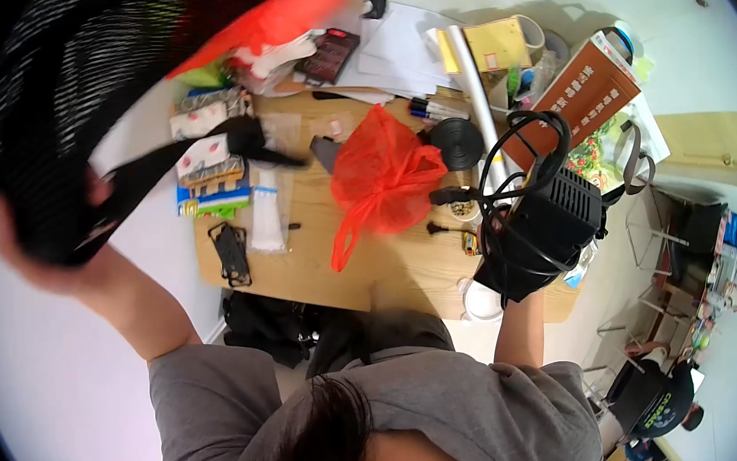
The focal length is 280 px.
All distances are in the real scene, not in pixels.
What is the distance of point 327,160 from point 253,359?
1.465ft

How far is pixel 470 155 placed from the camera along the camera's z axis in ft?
1.784

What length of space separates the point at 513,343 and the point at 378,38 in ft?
2.201

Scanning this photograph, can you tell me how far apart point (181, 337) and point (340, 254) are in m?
0.335

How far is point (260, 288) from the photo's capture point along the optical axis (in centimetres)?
68.1

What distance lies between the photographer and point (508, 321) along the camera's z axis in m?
0.375

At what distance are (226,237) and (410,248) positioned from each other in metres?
0.470

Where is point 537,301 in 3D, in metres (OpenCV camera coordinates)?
(0.251, 0.103, 0.343)

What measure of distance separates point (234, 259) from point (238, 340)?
0.349m

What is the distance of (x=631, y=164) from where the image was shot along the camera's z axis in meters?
0.313

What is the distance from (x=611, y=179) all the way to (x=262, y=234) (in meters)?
0.811

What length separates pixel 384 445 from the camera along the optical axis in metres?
0.195

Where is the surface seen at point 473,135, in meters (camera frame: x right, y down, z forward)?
(0.219, -0.202, 0.529)

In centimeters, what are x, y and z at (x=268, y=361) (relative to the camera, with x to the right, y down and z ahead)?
(-15.7, 20.0, 37.3)

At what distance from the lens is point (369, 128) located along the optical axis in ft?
1.822

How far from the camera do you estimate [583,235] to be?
18.1cm

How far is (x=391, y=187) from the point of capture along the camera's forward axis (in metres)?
0.560

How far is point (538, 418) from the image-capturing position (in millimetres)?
177
